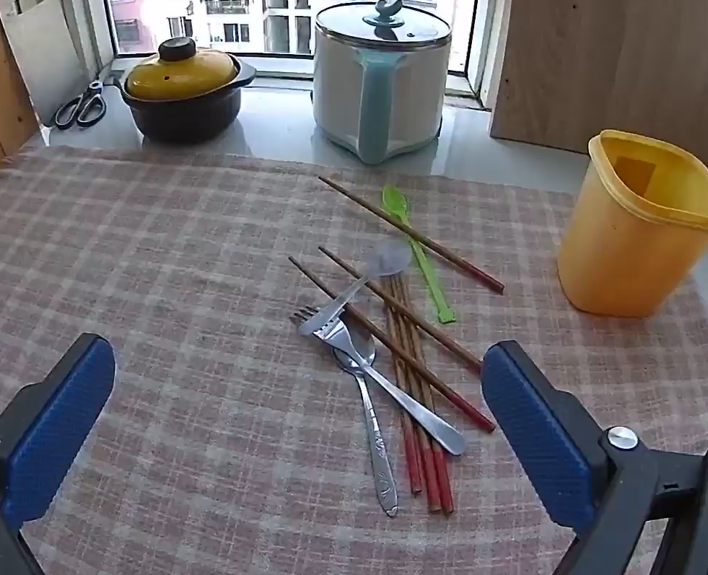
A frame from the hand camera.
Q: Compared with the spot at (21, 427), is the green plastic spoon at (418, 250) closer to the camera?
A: no
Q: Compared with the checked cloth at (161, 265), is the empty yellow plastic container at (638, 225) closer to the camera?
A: yes
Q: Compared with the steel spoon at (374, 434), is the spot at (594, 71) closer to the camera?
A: no
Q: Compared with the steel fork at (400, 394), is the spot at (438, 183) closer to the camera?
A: no
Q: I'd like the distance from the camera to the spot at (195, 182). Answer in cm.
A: 46.9 cm
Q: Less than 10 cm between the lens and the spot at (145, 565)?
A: no
